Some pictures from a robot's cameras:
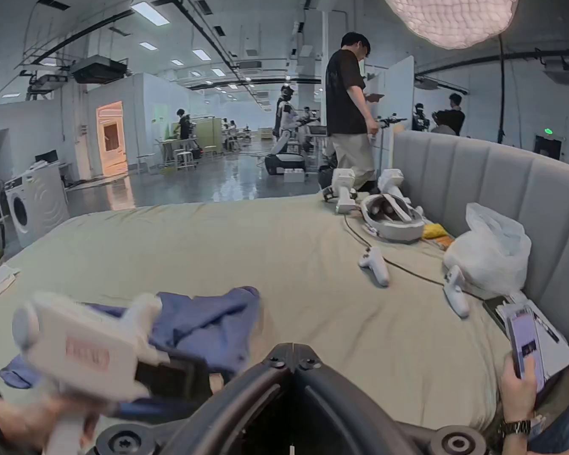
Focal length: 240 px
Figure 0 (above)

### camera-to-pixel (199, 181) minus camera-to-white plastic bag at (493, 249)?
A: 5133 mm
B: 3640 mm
B

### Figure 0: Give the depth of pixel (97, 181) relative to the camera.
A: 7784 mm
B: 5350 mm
B

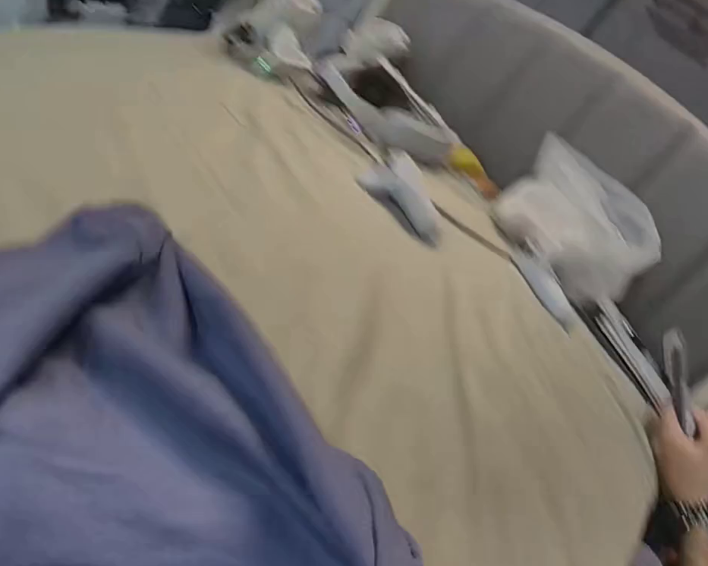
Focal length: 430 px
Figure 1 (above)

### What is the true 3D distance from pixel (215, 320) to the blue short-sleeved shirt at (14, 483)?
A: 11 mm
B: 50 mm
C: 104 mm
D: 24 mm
C

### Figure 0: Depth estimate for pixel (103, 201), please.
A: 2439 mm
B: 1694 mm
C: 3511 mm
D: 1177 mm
C

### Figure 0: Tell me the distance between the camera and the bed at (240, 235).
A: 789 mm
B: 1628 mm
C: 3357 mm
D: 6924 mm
A

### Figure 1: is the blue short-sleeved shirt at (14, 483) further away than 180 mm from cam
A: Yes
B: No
B

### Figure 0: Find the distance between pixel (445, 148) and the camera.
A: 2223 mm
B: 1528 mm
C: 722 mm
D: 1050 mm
C

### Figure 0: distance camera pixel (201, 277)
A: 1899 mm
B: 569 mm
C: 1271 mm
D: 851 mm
B

